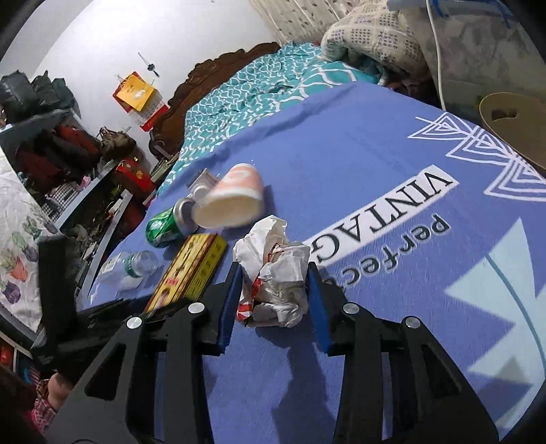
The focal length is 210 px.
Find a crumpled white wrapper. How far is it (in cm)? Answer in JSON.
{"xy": [273, 273], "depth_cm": 10.8}
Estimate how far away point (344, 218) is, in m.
0.178
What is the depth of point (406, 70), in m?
0.363
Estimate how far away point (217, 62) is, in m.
1.711
